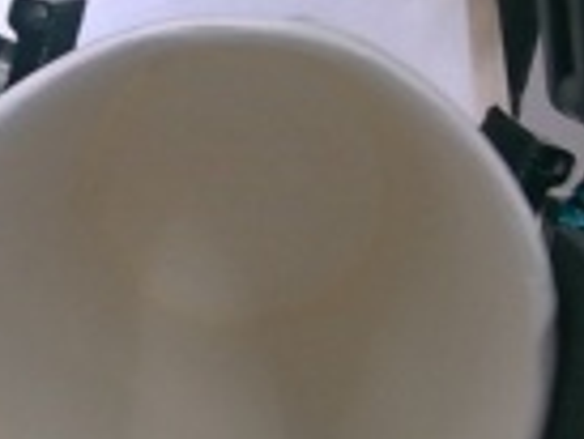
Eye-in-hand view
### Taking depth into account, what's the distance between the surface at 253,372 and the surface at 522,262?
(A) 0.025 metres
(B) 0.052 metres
(B) 0.052 metres

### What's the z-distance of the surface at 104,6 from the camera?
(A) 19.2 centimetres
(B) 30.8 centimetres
(B) 30.8 centimetres

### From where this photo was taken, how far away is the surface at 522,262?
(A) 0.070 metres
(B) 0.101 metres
(B) 0.101 metres

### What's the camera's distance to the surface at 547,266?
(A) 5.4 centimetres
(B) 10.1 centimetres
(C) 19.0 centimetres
(B) 10.1 centimetres

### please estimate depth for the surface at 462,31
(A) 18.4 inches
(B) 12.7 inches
(B) 12.7 inches

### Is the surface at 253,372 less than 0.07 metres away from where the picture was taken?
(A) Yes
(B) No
(B) No

